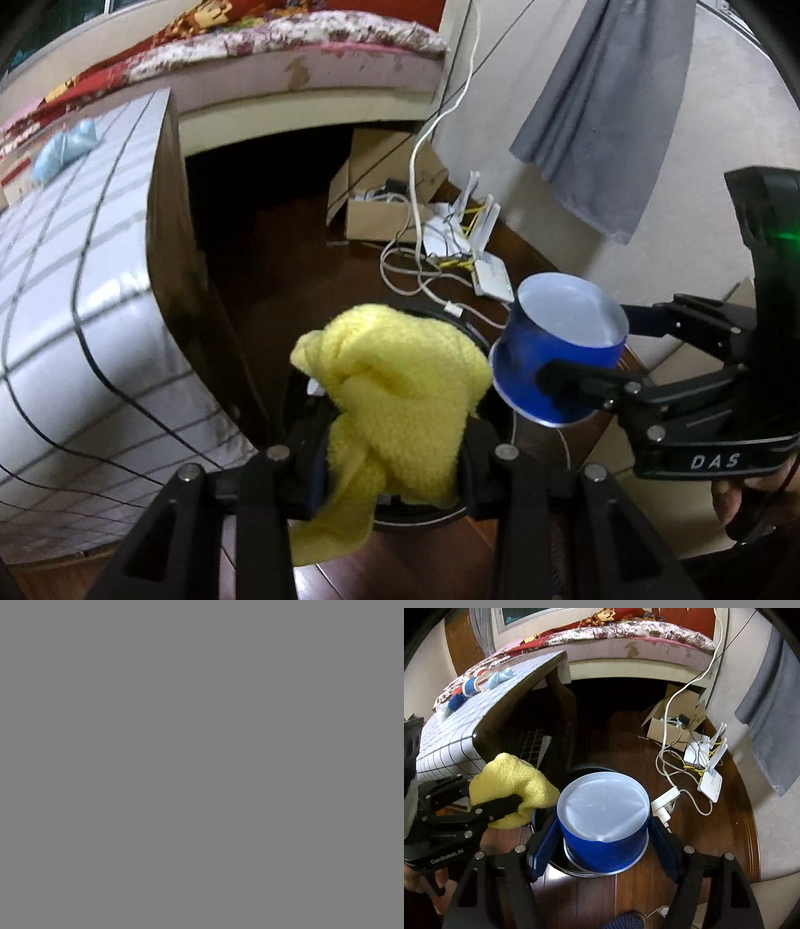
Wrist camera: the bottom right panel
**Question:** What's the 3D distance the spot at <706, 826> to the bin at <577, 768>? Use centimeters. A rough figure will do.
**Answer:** It comes to 51 cm.

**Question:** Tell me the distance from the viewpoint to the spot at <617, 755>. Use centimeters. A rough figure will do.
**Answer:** Maybe 67 cm.

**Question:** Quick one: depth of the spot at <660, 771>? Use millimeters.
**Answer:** Estimated at 609 mm.

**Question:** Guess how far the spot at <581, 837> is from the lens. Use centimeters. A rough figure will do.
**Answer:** I'd say 9 cm.

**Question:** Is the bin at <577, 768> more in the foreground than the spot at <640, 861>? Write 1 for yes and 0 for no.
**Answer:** 1

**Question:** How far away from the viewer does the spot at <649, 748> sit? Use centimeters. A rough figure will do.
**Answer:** That's 69 cm.

